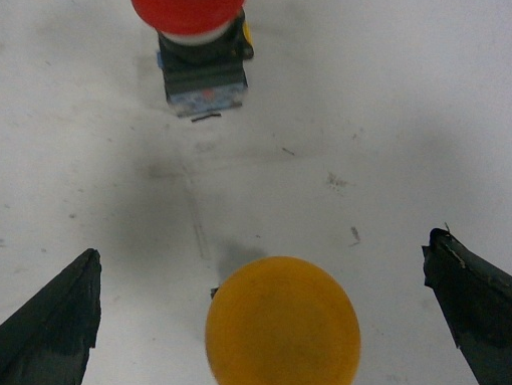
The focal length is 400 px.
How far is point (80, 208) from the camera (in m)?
0.185
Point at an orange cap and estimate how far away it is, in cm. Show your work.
Pixel: (284, 325)
Edges: (206, 326), (358, 326)
Span in pixels = 358 - 206 = 152 px
Physical span ~ 3.8 cm
Distance from the camera = focal length * physical span / span in pixels = 400 * 3.8 / 152 = 10.0 cm
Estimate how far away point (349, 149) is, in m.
0.186
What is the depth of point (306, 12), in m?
0.208
